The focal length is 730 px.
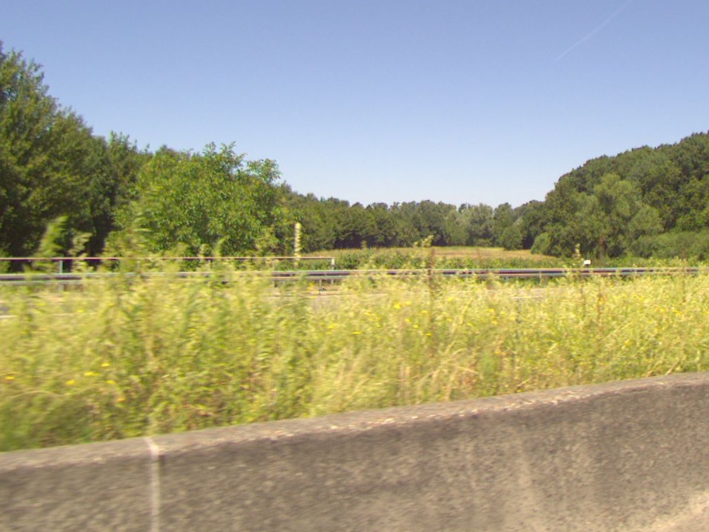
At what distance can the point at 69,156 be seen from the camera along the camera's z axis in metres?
38.8

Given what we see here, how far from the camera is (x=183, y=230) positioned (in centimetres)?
2548

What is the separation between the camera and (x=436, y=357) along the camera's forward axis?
11.5ft

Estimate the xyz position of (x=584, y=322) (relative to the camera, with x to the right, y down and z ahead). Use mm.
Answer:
(1523, 358, 4716)

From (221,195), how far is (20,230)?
16781mm

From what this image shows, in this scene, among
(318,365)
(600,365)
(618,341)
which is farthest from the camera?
(618,341)

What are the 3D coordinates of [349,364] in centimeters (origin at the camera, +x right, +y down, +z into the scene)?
(-2, 40, 311)

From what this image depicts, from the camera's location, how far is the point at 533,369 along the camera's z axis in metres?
3.52

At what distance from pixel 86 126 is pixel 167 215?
15.0 metres

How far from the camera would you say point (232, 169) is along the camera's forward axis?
29421 millimetres

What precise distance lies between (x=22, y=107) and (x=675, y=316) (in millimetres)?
37989

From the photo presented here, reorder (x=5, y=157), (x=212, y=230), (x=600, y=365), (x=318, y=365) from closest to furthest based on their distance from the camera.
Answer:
(x=318, y=365) < (x=600, y=365) < (x=212, y=230) < (x=5, y=157)

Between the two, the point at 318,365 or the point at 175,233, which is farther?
the point at 175,233

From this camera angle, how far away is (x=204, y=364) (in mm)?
3373

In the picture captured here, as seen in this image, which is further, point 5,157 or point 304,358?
point 5,157

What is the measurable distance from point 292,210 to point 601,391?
25431mm

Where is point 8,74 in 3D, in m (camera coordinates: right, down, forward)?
(-17.45, -9.37, 38.31)

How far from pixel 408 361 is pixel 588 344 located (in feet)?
4.18

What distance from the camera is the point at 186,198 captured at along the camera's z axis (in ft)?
87.6

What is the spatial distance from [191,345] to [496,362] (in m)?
1.39

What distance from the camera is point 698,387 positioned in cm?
323

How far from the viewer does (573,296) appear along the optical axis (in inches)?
228
